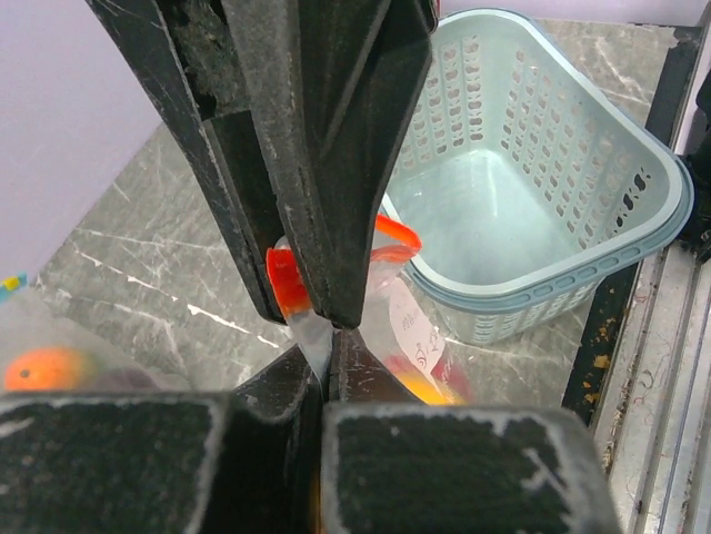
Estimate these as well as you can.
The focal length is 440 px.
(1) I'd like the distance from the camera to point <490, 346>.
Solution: 43.4 centimeters
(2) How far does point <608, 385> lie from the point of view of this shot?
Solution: 39.6 centimeters
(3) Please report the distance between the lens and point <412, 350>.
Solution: 20.4 centimeters
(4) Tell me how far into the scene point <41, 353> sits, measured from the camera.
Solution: 38.9 centimeters
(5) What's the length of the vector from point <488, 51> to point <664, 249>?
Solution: 27.4 centimeters
